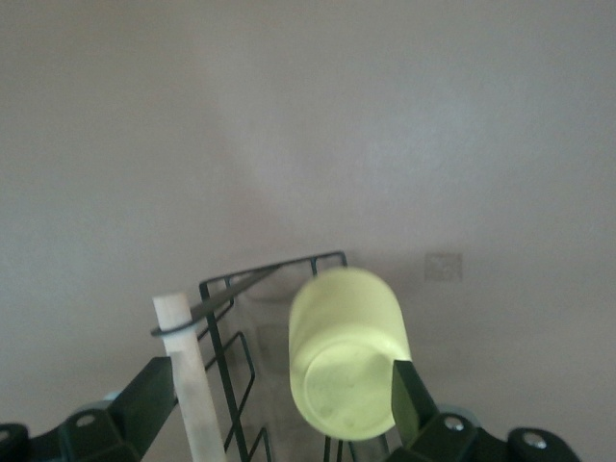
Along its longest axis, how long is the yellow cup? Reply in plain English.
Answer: The estimated length of the yellow cup is 9.4 cm.
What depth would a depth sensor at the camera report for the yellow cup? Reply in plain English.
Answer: The distance between the lens and the yellow cup is 16.2 cm.
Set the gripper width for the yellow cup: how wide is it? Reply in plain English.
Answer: Width-wise, the yellow cup comes in at 5.7 cm.
